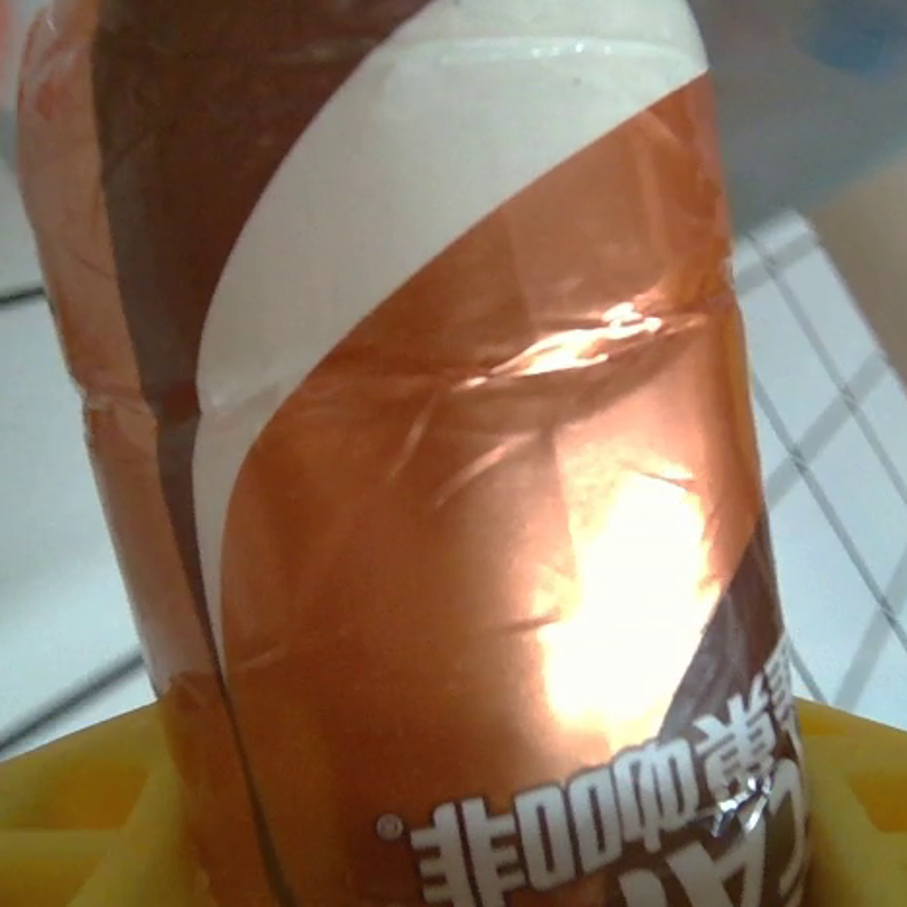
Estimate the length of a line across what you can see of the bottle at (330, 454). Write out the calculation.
Real span ≈ 4.9 cm
Endpoints: (101, 486), (747, 398)
Span in pixels = sqrt((747 - 101)^2 + (486 - 398)^2) = 652 px
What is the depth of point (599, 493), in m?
0.050
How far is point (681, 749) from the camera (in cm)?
5.2
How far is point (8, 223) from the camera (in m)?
0.209
